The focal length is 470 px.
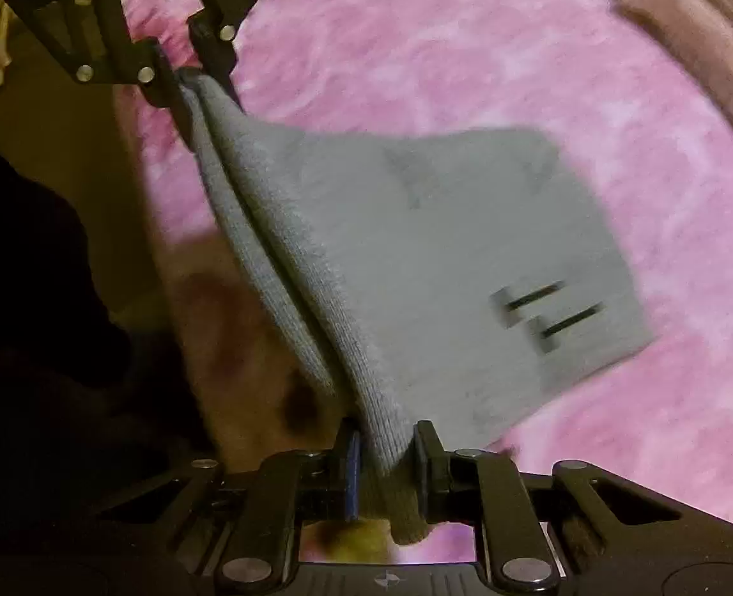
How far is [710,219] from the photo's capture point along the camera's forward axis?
0.426 meters

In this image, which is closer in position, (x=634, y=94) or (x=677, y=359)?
(x=677, y=359)

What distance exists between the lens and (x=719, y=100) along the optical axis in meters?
0.558

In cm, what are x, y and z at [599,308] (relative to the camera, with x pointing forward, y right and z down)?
(33.0, 17.7, 0.7)

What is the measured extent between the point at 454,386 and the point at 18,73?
1521 millimetres

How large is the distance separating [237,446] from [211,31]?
0.780 feet

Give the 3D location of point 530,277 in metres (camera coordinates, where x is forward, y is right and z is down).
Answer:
(0.332, 0.119, -0.016)

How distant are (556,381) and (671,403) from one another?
11.7cm

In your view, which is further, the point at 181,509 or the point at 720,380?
the point at 720,380

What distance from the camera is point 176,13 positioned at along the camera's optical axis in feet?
1.231

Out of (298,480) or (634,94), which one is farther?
(634,94)

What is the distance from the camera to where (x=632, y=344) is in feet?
1.086

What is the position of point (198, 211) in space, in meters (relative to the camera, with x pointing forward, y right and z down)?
(0.319, -0.119, -0.062)

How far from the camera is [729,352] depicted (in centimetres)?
35.5

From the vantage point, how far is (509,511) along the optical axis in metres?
0.071

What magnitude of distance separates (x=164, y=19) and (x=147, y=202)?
0.202m

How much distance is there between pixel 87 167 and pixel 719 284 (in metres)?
1.201

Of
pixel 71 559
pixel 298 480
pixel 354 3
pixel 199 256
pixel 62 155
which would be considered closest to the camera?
pixel 71 559

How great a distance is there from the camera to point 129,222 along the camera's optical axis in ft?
3.014

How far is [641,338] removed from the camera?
33.5cm

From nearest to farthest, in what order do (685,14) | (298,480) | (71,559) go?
(71,559), (298,480), (685,14)

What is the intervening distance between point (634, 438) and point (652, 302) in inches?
4.94

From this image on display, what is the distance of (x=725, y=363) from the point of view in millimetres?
349
